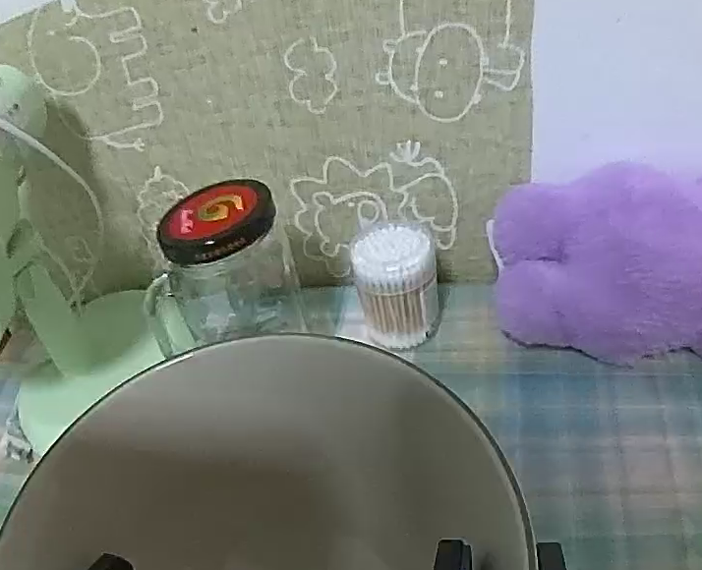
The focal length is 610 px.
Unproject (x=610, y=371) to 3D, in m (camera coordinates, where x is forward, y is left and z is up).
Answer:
(0.372, -0.170, -0.055)

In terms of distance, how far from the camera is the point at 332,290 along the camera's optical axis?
488 millimetres

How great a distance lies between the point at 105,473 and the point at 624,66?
1.193 ft

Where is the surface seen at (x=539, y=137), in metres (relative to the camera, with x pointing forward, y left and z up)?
(0.393, -0.123, 0.104)

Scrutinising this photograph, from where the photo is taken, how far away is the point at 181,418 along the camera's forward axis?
15.2 centimetres

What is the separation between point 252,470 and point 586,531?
0.220 m

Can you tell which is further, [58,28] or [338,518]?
[58,28]

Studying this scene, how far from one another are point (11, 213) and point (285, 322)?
20.5 centimetres

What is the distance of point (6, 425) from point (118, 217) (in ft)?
0.645

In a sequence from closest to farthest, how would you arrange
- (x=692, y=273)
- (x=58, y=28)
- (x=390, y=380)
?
(x=390, y=380) < (x=692, y=273) < (x=58, y=28)

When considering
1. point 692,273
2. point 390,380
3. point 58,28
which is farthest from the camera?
point 58,28

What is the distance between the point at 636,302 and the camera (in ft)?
1.132

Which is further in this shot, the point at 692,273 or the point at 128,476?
the point at 692,273

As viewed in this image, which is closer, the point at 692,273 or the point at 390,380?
the point at 390,380

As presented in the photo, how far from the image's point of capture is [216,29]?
1.254ft

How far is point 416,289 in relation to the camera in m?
0.393

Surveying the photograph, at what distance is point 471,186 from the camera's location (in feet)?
1.403

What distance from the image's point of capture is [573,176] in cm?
40.3

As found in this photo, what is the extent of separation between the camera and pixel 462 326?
43.0cm

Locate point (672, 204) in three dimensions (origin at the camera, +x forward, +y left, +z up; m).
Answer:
(0.338, -0.194, 0.057)

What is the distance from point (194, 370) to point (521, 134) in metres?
0.312

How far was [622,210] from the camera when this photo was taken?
0.350 metres

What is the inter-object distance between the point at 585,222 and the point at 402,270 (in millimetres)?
120
